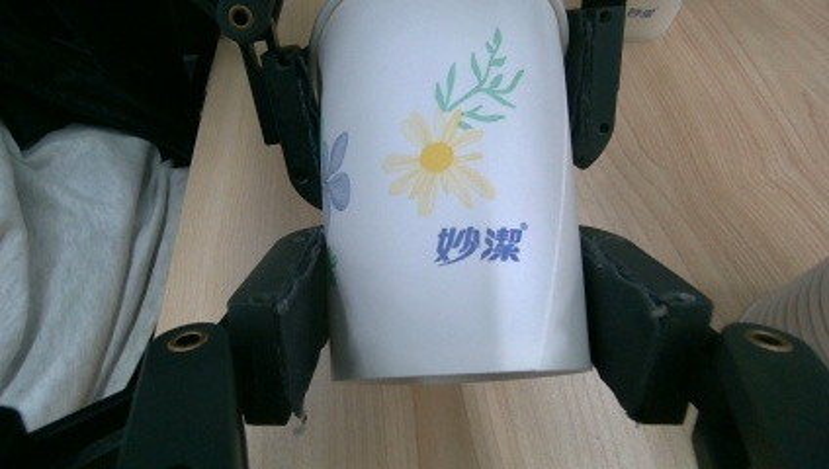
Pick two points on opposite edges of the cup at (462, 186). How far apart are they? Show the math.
Actual size: about 4.5 cm
Endpoints: (323, 196), (571, 179)
Apparent size = sqrt((571 - 323)^2 + (196 - 179)^2) = 249 px
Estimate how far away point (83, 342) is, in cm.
18.1
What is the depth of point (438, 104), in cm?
7.0
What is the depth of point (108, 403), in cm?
18.2
